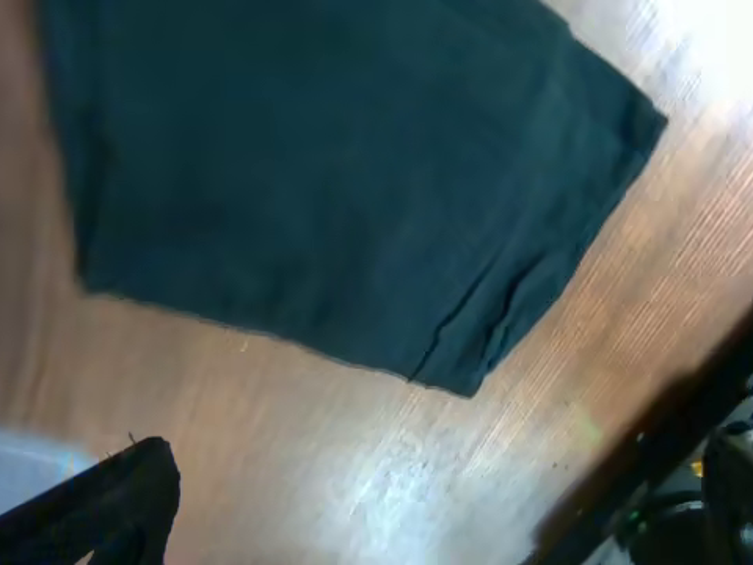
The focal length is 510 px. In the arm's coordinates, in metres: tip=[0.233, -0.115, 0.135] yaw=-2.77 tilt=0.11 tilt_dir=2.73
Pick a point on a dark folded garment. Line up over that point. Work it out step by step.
Dark folded garment: pixel (333, 173)
Spot straight below the gripper: (398, 224)
Offset right in the picture ≈ -0.024 m
Offset up in the picture ≈ 0.020 m
Picture right, in the arm's axes = (cos(yaw), sin(yaw)) = (cos(-2.77), sin(-2.77)) = (-0.932, -0.363)
Picture up, in the arm's axes = (-sin(yaw), cos(yaw)) = (0.363, -0.932)
Move = offset right * picture right + offset up * picture up = -0.024 * (-0.932, -0.363) + 0.020 * (0.363, -0.932) = (0.030, -0.010) m
Target = tip + move = (0.233, -0.115) + (0.030, -0.010) = (0.263, -0.125) m
Distance to move = sqrt(0.030^2 + (-0.010)^2) = 0.032 m
Lined up before the move (within 0.02 m)? 0.032 >= 0.02, so no
